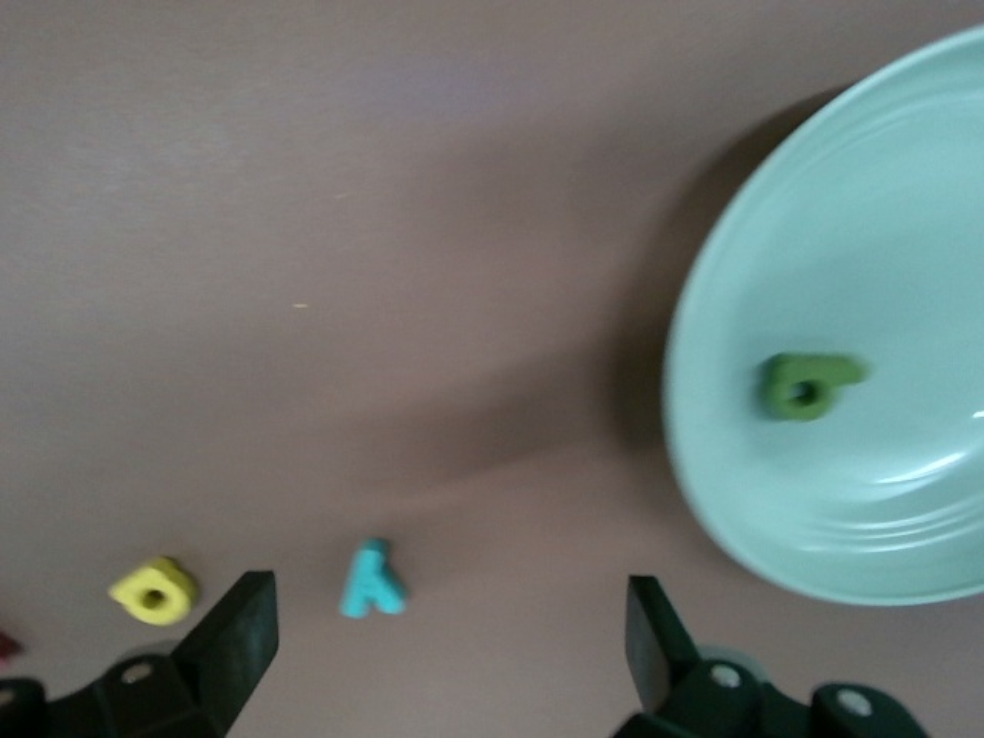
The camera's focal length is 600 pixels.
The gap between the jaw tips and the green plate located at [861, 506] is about 0.171 m.
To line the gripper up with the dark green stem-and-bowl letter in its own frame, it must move 0.049 m up.
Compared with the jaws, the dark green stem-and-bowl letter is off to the right.
